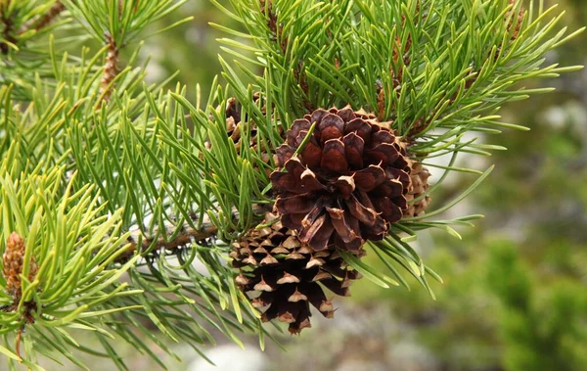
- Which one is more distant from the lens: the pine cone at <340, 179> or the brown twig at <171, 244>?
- the brown twig
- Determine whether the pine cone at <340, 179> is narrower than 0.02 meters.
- no
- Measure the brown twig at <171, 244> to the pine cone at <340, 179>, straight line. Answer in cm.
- approx. 8 centimeters
